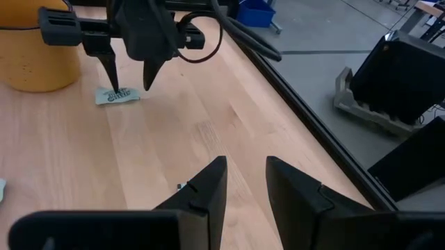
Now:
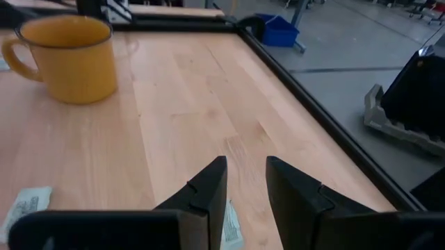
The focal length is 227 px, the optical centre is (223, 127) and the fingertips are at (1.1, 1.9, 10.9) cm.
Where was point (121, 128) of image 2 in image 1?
[84, 116]
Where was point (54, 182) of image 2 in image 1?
[7, 175]
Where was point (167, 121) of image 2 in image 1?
[135, 107]
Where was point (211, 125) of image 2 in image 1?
[182, 109]
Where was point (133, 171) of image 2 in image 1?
[98, 160]
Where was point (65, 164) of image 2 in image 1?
[20, 156]
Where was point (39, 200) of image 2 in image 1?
out of view
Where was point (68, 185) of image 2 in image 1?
[24, 177]
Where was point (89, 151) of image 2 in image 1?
[48, 141]
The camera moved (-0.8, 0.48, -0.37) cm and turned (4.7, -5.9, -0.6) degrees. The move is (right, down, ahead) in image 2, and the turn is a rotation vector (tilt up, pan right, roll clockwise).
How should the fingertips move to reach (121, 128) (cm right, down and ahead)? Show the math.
Match in image 1: (84, 116)
Lens distortion: small
With the camera's turn undone = (84, 116) rotated by (-4.7, 5.9, 0.6) degrees = (114, 133)
Shift in x = 114 - 121 = -7 px, too small to triangulate
Depth: about 31.8 cm
Right of the camera: about -14.5 cm
Down from the camera: about 0.1 cm
Offset = (right, down, depth) - fingertips = (-14.5, 0.1, 31.8) - (1.1, 1.9, 10.9) = (-15.6, -1.8, 20.9) cm
Between the fingers? no
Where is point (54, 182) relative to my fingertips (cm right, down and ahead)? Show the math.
Match in image 1: (7, 175)
Lens distortion: small
With the camera's turn undone = (7, 175) rotated by (-4.7, 5.9, 0.6) degrees = (44, 188)
Shift in x = 44 - 54 = -10 px
Pixels from centre = 44 - 223 = -179 px
Depth = (focal length * move right - pixels from centre * move ahead) / shift = (227 * (-0.8) - (-179) * (-0.37)) / (-10) = (-181.6 - 66.23) / (-10) = -247.83 / (-10) = 24.8 cm
Right of the camera: about -18.7 cm
Down from the camera: about 6.1 cm
Offset = (right, down, depth) - fingertips = (-18.7, 6.1, 24.8) - (1.1, 1.9, 10.9) = (-19.8, 4.2, 13.9) cm
Between the fingers? no
